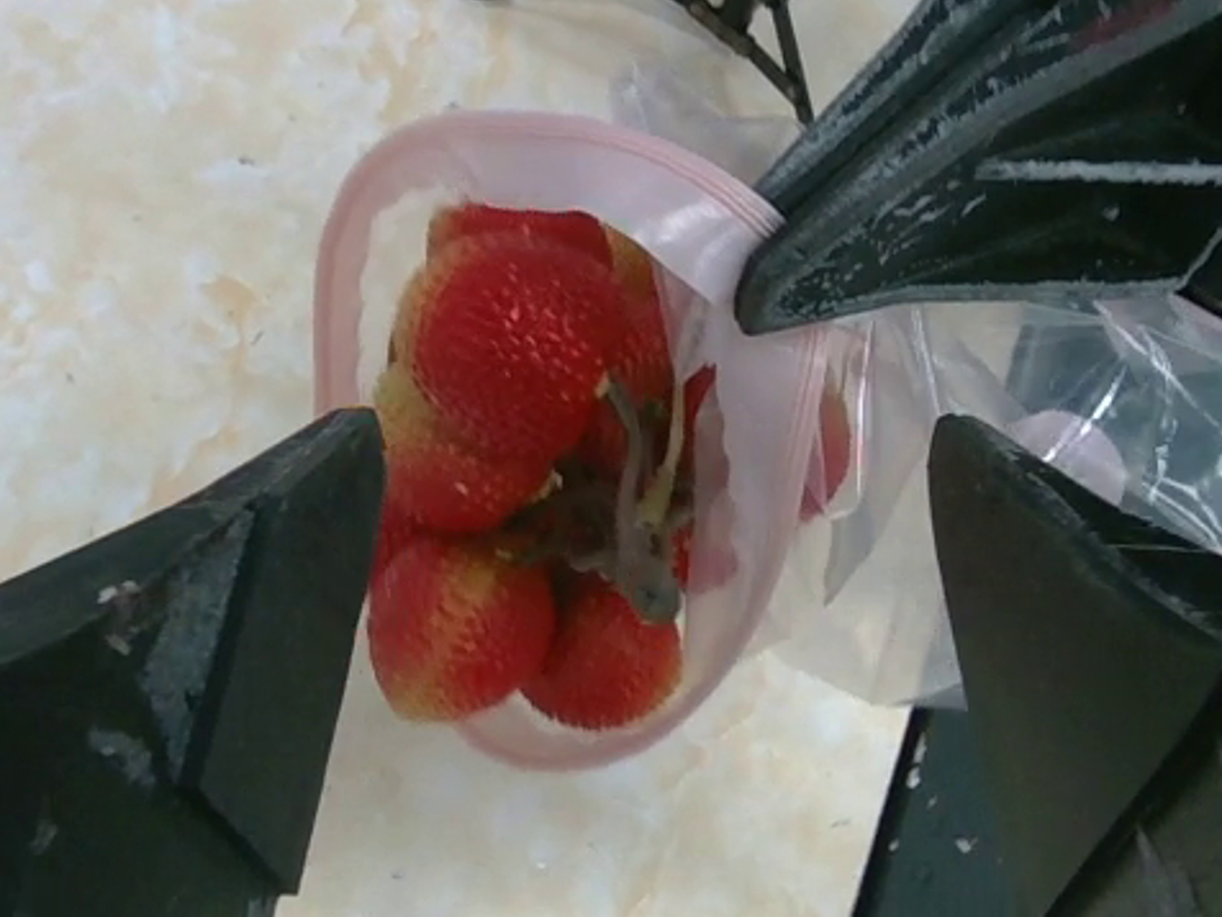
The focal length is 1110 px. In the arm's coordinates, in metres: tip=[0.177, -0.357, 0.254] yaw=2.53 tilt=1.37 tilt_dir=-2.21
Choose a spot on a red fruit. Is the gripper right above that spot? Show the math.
Red fruit: at (458, 622)
Spot straight below the gripper: (608, 532)
Offset right in the picture ~ -0.023 m
Offset up in the picture ~ -0.012 m
Picture right, in the arm's axes = (cos(yaw), sin(yaw)) = (cos(2.53), sin(2.53)) = (-0.819, 0.574)
Picture up, in the arm's axes = (-sin(yaw), cos(yaw)) = (-0.574, -0.819)
Move = offset right * picture right + offset up * picture up = -0.023 * (-0.819, 0.574) + (-0.012) * (-0.574, -0.819) = (0.026, -0.003) m
New position = tip + move = (0.177, -0.357) + (0.026, -0.003) = (0.203, -0.360) m
Length of the move = sqrt(0.026**2 + (-0.003)**2) = 0.026 m
Lined up (within 0.02 m)? 0.026 >= 0.02, so no
